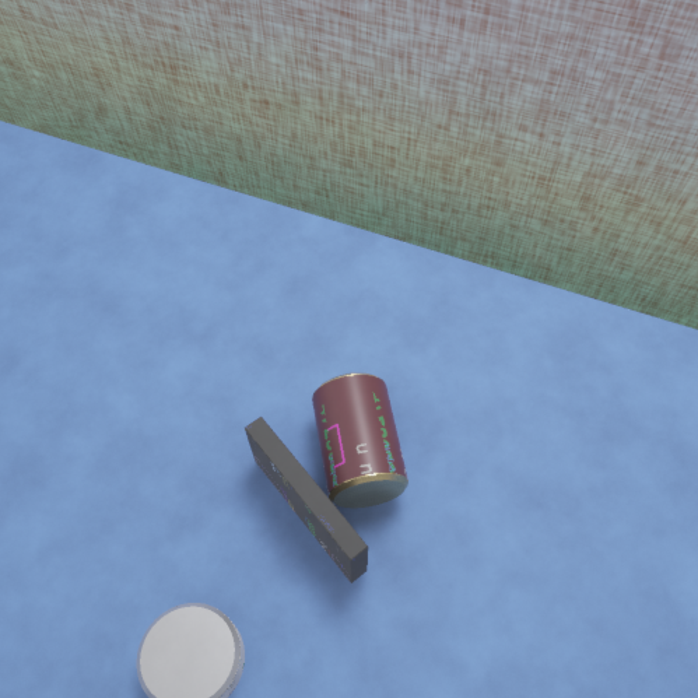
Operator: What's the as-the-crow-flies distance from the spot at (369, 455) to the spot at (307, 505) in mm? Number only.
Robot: 72
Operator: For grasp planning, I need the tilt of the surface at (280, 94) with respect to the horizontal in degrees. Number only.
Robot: 90
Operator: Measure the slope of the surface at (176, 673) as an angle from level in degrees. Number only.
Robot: 0
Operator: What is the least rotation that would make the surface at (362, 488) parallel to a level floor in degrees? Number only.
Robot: 89
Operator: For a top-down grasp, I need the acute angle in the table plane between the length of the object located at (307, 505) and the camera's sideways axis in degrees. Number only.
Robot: 52
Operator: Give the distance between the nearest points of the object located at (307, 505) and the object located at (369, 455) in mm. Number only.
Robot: 8
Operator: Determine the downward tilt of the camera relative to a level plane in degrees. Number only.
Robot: 58
